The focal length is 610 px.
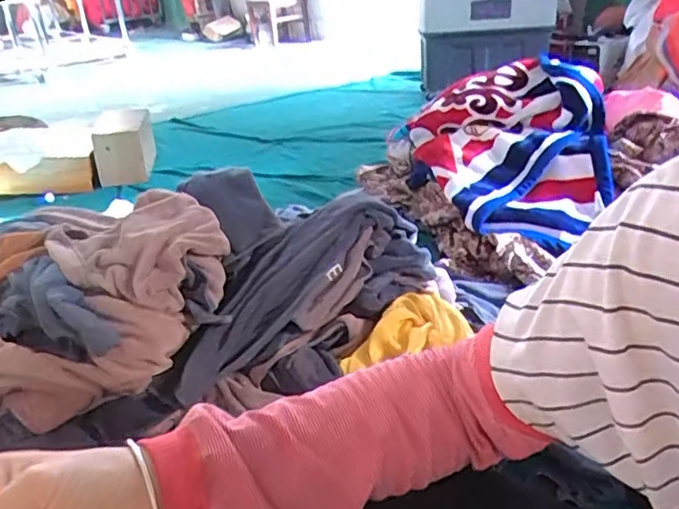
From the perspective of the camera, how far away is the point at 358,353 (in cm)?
69.9

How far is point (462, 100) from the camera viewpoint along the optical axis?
167.1cm

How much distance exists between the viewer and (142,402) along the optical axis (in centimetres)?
65.8

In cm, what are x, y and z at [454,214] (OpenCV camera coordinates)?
(30.2, -10.4, 160.1)

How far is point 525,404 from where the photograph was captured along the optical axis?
0.338 meters

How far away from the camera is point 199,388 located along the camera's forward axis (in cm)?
67.9

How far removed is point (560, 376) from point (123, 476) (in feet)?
0.739

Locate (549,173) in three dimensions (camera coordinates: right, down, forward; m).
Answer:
(0.523, -0.202, 1.516)

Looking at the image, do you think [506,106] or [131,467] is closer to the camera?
[131,467]

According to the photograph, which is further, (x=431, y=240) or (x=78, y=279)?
(x=431, y=240)

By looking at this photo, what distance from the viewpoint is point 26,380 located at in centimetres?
60.3

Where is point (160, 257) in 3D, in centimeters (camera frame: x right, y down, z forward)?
(-18.3, 0.3, 62.3)

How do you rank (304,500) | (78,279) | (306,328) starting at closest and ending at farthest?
(304,500)
(78,279)
(306,328)

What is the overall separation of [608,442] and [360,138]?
8.115 feet

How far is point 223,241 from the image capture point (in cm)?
67.4

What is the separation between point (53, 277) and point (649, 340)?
1.837ft

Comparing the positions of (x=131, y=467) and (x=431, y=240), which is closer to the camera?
(x=131, y=467)

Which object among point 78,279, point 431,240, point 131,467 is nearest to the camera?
point 131,467

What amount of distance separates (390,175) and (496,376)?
155.3 centimetres

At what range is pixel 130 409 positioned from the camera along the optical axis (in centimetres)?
65.3

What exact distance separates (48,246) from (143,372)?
7.46 inches

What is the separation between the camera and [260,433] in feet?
1.128

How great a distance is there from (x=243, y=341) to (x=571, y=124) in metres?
1.200
